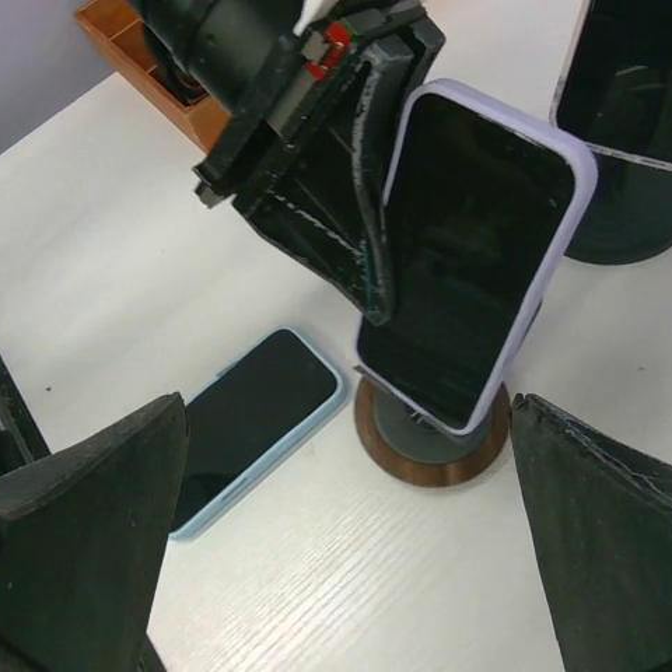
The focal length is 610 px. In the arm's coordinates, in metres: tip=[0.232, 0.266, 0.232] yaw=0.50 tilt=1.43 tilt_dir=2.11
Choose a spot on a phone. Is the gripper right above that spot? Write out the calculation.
Phone: pixel (471, 252)
Where the gripper would land: (443, 568)
Gap right in the picture: about 0.034 m
Gap up in the picture: about 0.086 m
Picture right, in the arm's axes = (cos(yaw), sin(yaw)) = (cos(0.50), sin(0.50)) = (0.878, 0.479)
Picture up, in the arm's axes = (-sin(yaw), cos(yaw)) = (-0.479, 0.878)
Move = gap right * picture right + gap up * picture up = 0.034 * (0.878, 0.479) + 0.086 * (-0.479, 0.878) = (-0.011, 0.092) m
Goal = tip + move = (0.232, 0.266) + (-0.011, 0.092) = (0.221, 0.358) m
Length of the move = sqrt((-0.011)^2 + 0.092^2) = 0.093 m
Lined up (within 0.02 m)? 0.093 >= 0.02, so no
